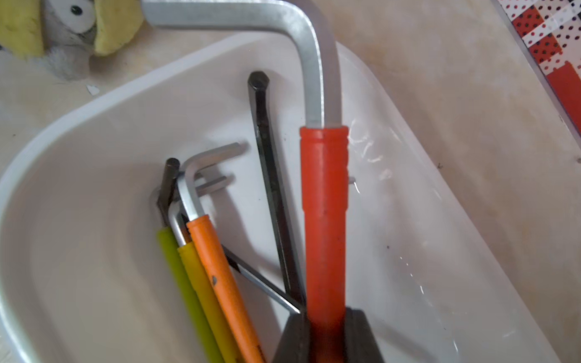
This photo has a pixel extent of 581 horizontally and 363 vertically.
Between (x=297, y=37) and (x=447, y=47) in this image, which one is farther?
(x=447, y=47)

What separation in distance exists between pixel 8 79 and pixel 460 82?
0.312 metres

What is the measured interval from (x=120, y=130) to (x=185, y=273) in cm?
7.8

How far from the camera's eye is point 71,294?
0.125 meters

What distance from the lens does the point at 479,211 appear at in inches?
8.00

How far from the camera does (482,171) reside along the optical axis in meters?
0.210

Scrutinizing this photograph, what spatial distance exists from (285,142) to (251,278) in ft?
0.273

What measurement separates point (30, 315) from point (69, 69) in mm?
122

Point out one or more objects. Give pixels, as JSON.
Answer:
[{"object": "red hex key", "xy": [324, 210]}, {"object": "storage box", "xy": [93, 296]}]

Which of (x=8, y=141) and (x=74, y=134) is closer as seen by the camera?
(x=74, y=134)

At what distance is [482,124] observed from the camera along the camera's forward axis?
0.719 feet

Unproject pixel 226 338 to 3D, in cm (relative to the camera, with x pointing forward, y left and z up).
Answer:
(16.1, 3.4, -8.0)

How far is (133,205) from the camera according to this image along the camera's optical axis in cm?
16.8

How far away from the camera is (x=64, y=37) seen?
0.161 metres

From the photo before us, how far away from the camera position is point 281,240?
0.177m

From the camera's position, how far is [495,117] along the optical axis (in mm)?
222

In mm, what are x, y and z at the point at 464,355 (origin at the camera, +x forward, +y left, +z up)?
(172, -113, -105)

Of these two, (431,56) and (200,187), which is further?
(431,56)
